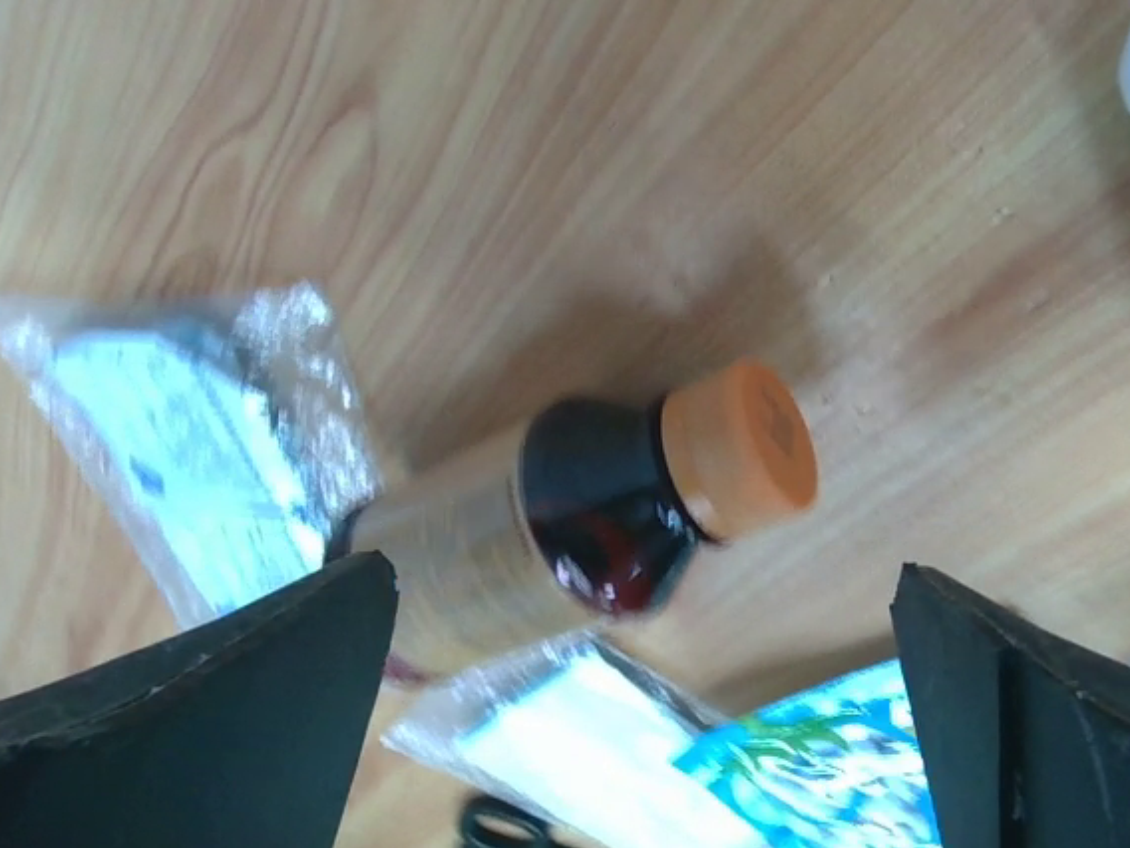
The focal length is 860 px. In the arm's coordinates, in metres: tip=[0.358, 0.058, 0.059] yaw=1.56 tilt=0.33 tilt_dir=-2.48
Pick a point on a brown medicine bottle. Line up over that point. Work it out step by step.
Brown medicine bottle: at (538, 538)
Spot straight below the gripper: (642, 568)
Gap right in the picture ≈ -0.018 m
Gap up in the picture ≈ 0.006 m
Picture right, in the arm's axes = (cos(yaw), sin(yaw)) = (cos(1.56), sin(1.56)) = (0.011, 1.000)
Picture up, in the arm's axes = (-sin(yaw), cos(yaw)) = (-1.000, 0.011)
Move = gap right × picture right + gap up × picture up = -0.018 × (0.011, 1.000) + 0.006 × (-1.000, 0.011) = (-0.006, -0.018) m
Goal = tip + move = (0.358, 0.058) + (-0.006, -0.018) = (0.352, 0.040) m
Distance to move = √((-0.006)² + (-0.018)²) = 0.019 m
Lined up already (within 0.02 m)? 0.019 < 0.02, so yes
